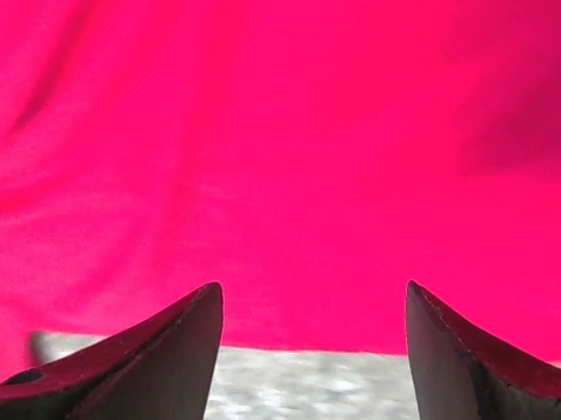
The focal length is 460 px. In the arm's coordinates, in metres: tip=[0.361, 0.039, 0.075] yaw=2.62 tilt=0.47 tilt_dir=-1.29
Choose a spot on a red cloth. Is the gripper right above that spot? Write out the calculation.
Red cloth: pixel (312, 134)
Going straight down, the gripper lands at: (365, 211)
Error right in the picture ≈ -0.024 m
Error up in the picture ≈ 0.031 m
Picture right, in the arm's axes = (cos(yaw), sin(yaw)) = (cos(2.62), sin(2.62)) = (-0.867, 0.498)
Picture up, in the arm's axes = (-sin(yaw), cos(yaw)) = (-0.498, -0.867)
Move = error right × picture right + error up × picture up = -0.024 × (-0.867, 0.498) + 0.031 × (-0.498, -0.867) = (0.005, -0.039) m
New position = tip + move = (0.361, 0.039) + (0.005, -0.039) = (0.366, 0.000) m
Length of the move = √(0.005² + (-0.039)²) = 0.039 m
Lined up (within 0.02 m)? 0.039 ≥ 0.02, so no
